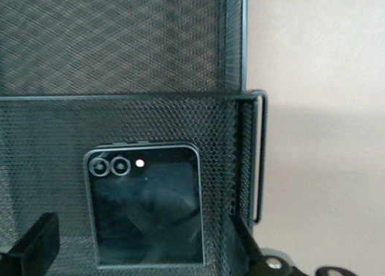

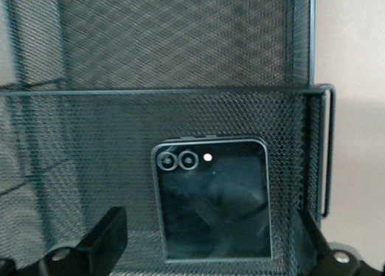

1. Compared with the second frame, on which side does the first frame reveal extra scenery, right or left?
Right.
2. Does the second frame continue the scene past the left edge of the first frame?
Yes.
